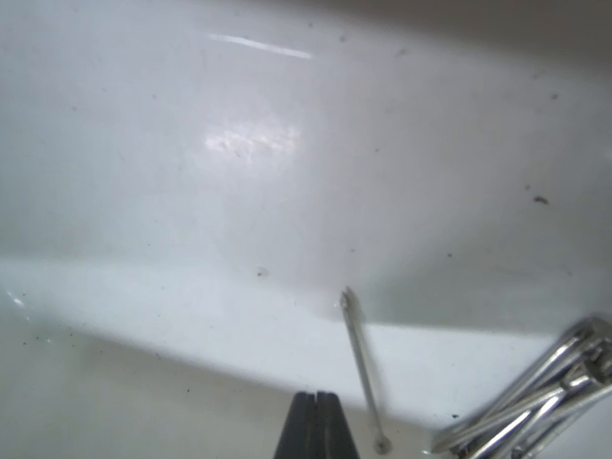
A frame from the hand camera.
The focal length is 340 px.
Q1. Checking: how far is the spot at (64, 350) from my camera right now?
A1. 15.5 cm.

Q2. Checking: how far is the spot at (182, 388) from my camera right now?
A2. 15.1 cm.

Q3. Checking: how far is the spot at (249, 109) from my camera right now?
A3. 8.8 cm.

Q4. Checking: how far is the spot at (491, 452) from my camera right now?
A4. 13.9 cm.

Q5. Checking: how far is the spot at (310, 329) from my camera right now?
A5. 13.4 cm.

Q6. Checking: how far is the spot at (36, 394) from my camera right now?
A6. 14.5 cm.

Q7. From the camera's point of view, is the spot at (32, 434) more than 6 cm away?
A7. Yes.

